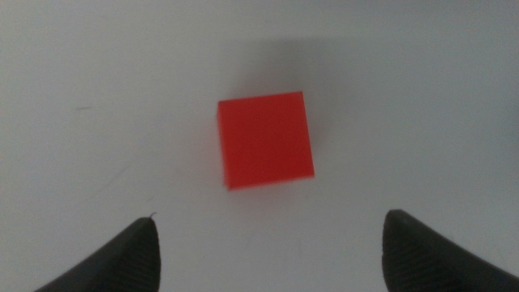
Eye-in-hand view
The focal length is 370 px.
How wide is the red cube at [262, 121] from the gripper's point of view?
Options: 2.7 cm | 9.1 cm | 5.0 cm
5.0 cm
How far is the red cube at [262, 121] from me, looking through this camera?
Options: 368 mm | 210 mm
210 mm
